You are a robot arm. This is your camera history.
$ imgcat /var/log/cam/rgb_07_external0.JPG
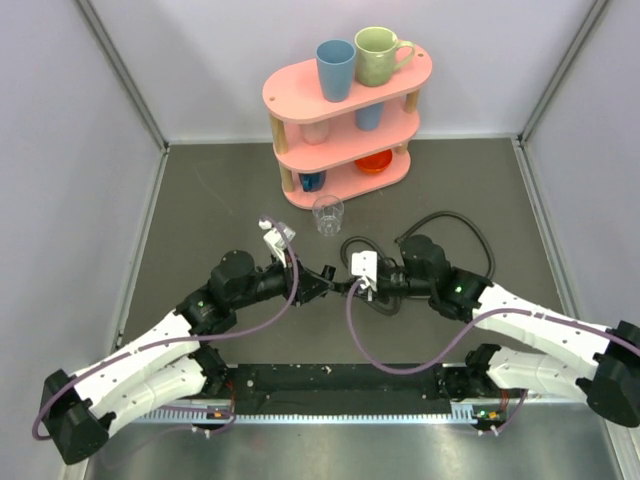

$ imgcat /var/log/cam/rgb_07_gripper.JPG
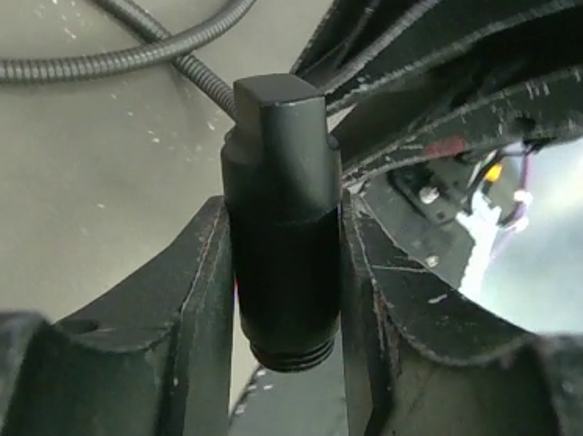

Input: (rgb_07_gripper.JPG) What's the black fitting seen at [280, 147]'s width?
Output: 2.3 cm
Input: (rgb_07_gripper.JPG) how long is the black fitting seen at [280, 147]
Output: 6.8 cm
